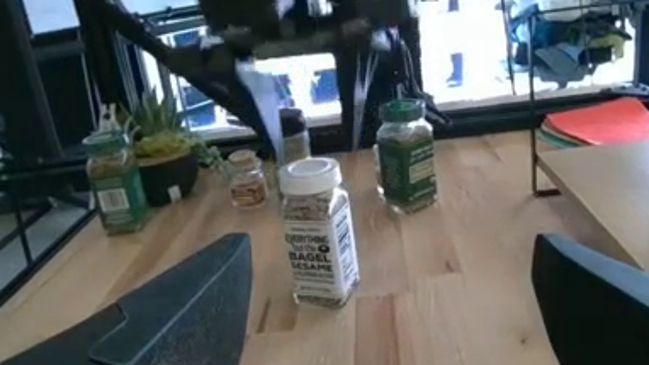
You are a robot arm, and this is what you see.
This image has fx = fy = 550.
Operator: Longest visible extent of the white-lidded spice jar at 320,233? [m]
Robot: 0.12 m
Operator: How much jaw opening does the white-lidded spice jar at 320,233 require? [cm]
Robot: 5 cm
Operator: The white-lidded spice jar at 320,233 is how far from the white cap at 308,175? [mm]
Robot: 43 mm
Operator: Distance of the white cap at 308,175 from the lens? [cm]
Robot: 39 cm
